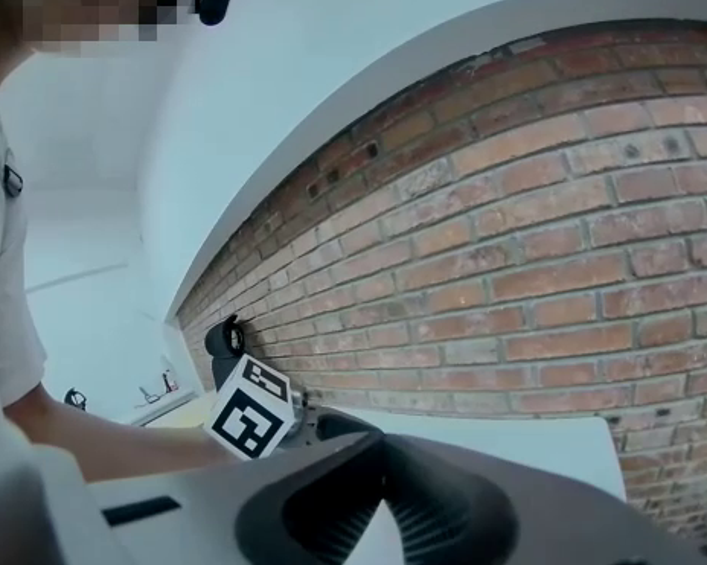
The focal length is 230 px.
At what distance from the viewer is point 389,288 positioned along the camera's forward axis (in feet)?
1.617

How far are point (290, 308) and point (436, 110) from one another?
642 millimetres

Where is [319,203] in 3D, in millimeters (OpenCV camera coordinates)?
(-88, -200, 588)

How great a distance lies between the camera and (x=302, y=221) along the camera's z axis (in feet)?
2.088

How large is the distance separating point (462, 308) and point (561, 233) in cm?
21.5

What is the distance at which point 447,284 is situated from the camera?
1.343ft

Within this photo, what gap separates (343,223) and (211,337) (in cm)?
77.1

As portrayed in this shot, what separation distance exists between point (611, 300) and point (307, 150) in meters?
0.650

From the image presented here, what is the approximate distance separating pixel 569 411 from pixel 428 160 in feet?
1.793

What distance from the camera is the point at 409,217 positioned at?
1.451 feet

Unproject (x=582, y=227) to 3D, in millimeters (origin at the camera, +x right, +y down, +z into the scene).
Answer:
(341, -102, 250)

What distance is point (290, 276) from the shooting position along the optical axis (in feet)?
2.323

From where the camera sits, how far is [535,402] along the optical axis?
309 mm

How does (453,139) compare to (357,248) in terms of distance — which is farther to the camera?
(357,248)

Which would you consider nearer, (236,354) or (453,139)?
(453,139)

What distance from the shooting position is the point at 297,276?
68.4 centimetres

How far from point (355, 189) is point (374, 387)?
1.595ft

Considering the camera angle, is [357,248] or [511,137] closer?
[511,137]

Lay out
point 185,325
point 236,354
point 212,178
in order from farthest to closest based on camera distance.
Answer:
point 185,325
point 236,354
point 212,178

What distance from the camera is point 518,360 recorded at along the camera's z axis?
330mm

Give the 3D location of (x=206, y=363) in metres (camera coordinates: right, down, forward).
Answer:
(-1.104, 0.547, 1.537)

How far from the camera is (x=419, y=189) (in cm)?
42.1

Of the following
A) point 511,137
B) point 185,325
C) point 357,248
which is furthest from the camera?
point 185,325
